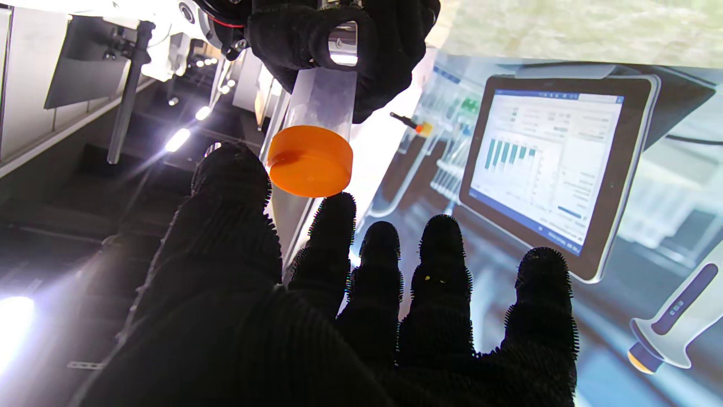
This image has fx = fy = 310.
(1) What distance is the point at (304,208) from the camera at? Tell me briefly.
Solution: Looking through the camera, the point at (304,208) is about 148.3 cm away.
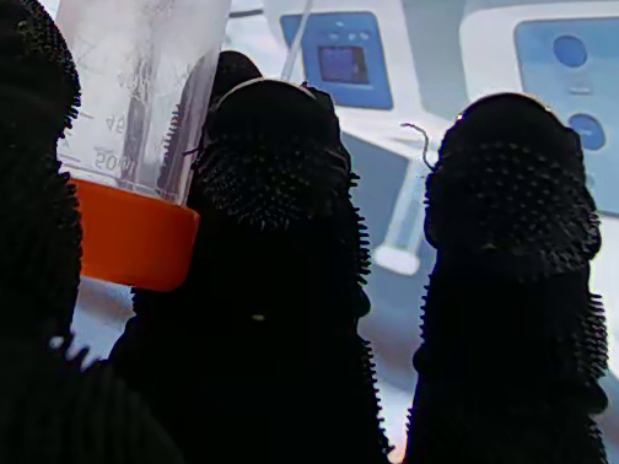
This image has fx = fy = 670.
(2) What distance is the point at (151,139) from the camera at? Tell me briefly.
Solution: Looking through the camera, the point at (151,139) is about 11.6 cm away.
